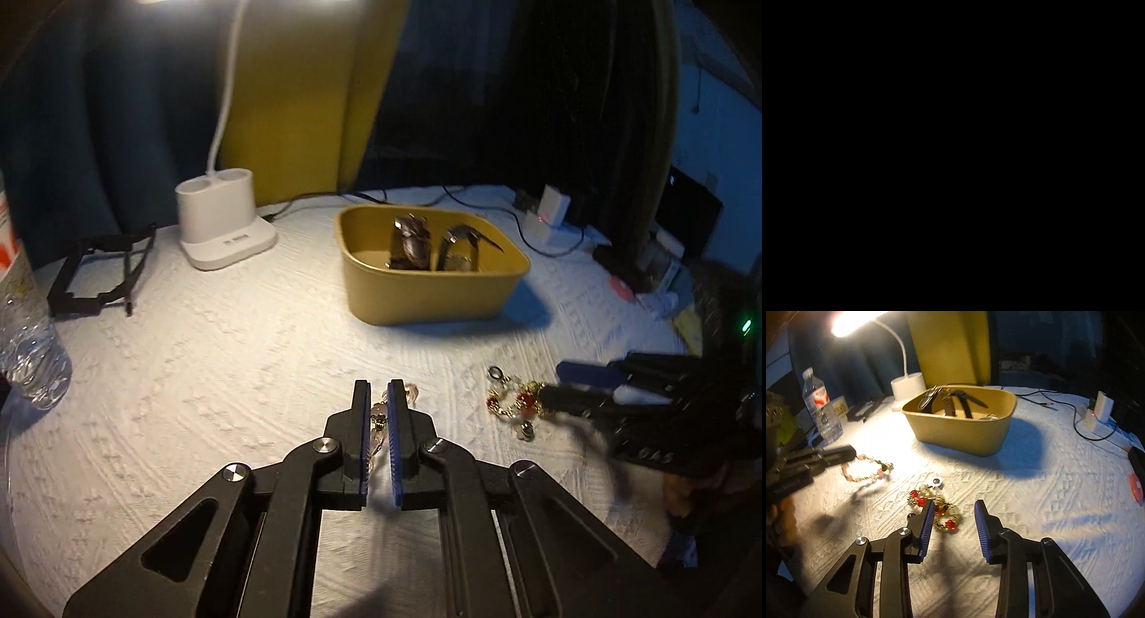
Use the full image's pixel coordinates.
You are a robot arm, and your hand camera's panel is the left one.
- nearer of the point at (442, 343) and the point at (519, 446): point at (519, 446)
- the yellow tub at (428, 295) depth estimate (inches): 8.3
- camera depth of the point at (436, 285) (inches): 8.0
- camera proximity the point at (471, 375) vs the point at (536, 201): point at (471, 375)
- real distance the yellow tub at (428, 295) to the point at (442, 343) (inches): 1.6
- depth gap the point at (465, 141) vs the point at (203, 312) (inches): 11.0
